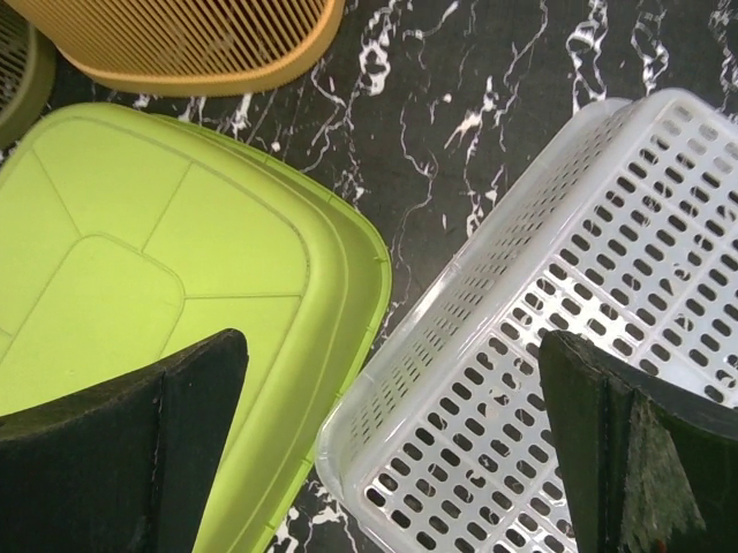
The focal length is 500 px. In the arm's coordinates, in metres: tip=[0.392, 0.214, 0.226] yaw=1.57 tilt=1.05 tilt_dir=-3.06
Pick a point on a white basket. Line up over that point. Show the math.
White basket: at (664, 244)
Spot straight below the gripper: (428, 350)
Offset right in the image ≈ 0.120 m
Offset up in the image ≈ 0.050 m
Image right, in the arm's axes = (cos(yaw), sin(yaw)) = (cos(1.57), sin(1.57)) = (0.001, 1.000)
Image up, in the arm's axes = (-sin(yaw), cos(yaw)) = (-1.000, 0.001)
Move = offset right × image right + offset up × image up = 0.120 × (0.001, 1.000) + 0.050 × (-1.000, 0.001) = (-0.050, 0.120) m
Target = tip + move = (0.392, 0.214) + (-0.050, 0.120) = (0.342, 0.334) m
Distance to move = √((-0.050)² + 0.120²) = 0.130 m
Already lined up (within 0.02 m)? 0.130 ≥ 0.02, so no
